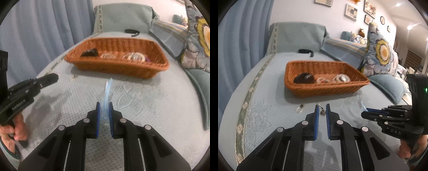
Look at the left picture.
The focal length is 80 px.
Query: Compared with the orange wicker basket at pixel (118, 68), is the pale blue textured sofa cover at pixel (144, 105) closer to the camera? (yes/no)
Result: Yes.
Query: Give the depth of pixel (173, 79) relative to the camera. In m, please. Digits only.
Result: 0.188
Query: Pixel (44, 88) and pixel (103, 141): which of them is farther from the lens?
Result: pixel (44, 88)
Query: what is distance of pixel (133, 20) to the camera
In m, please. Digits only.
Result: 0.713
Query: For my depth test, please say which of pixel (52, 72) and pixel (149, 51) is the farther object.
Result: pixel (52, 72)
Query: i need the depth for pixel (159, 45)
In m, please. Digits only.
Result: 0.430
